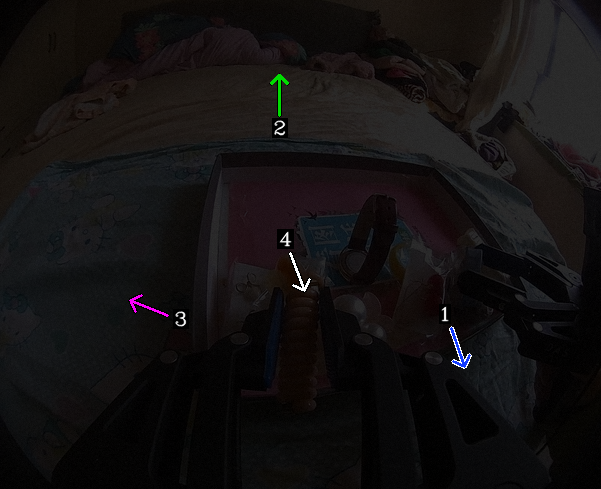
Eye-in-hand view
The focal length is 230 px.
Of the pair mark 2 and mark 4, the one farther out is mark 2.
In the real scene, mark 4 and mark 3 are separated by 0.138 meters, point to point.
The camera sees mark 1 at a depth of 0.137 meters.
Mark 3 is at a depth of 0.140 meters.
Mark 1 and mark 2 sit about 1.021 meters from each other.
